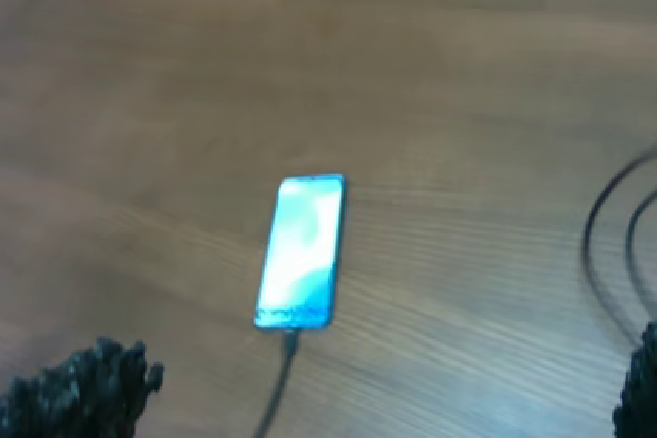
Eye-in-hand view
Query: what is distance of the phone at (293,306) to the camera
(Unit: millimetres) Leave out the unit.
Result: 473
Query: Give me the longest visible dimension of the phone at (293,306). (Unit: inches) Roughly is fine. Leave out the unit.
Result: 6
